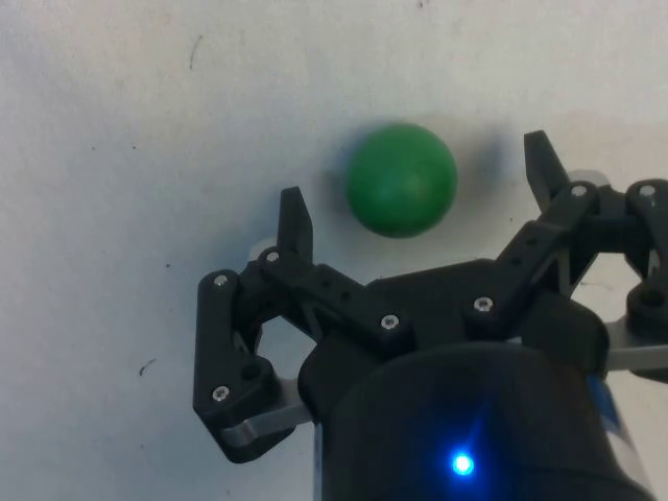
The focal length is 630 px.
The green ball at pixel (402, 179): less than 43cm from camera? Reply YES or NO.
YES.
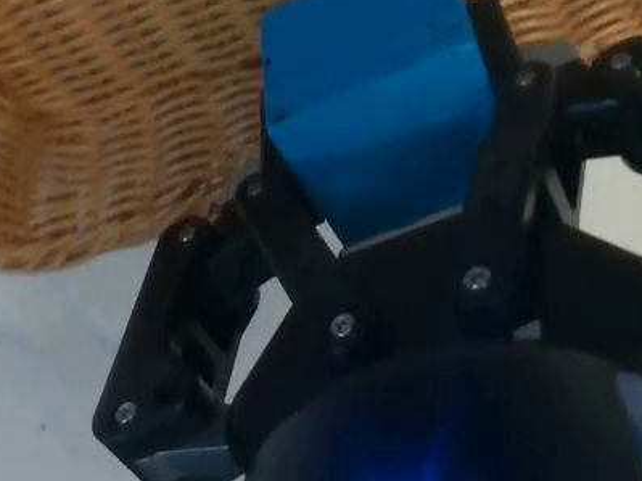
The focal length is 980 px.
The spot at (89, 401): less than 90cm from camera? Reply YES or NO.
YES.
